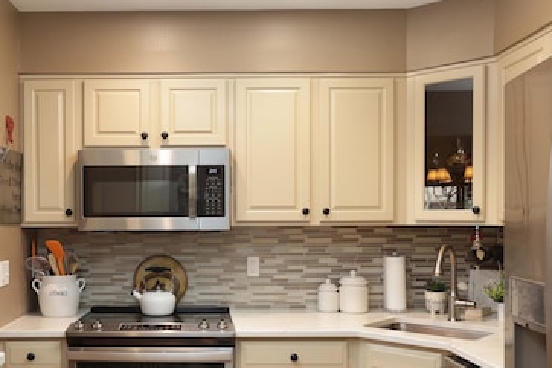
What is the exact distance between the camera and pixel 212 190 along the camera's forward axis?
2.74 meters

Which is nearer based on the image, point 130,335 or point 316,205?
point 130,335

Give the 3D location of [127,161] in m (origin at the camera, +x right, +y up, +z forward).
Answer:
(-0.73, 0.11, 2.71)

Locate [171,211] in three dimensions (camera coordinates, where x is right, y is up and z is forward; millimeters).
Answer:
(-513, -134, 2718)

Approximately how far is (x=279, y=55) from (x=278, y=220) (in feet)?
2.74

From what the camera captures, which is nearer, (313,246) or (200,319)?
(200,319)

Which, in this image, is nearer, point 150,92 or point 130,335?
point 130,335

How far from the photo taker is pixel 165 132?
9.28ft

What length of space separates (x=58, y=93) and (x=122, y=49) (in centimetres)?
40

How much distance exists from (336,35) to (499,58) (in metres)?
0.76

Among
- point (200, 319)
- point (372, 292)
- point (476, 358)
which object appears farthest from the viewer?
point (372, 292)

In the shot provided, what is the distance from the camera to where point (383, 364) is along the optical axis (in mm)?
2493

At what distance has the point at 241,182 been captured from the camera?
2859 mm

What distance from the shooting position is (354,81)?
2.99m

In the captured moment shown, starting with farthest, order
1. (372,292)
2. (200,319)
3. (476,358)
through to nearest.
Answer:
1. (372,292)
2. (200,319)
3. (476,358)

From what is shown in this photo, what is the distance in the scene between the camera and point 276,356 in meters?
2.51

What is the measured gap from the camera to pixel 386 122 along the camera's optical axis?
297cm

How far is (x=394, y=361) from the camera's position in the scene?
2.46 metres

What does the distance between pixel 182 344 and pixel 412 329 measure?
1156mm

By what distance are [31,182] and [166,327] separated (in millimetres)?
1019

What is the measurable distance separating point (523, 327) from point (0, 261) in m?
2.12

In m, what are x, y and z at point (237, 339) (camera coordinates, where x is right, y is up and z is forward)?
(-0.18, -0.70, 2.50)

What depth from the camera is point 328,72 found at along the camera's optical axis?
2980 millimetres
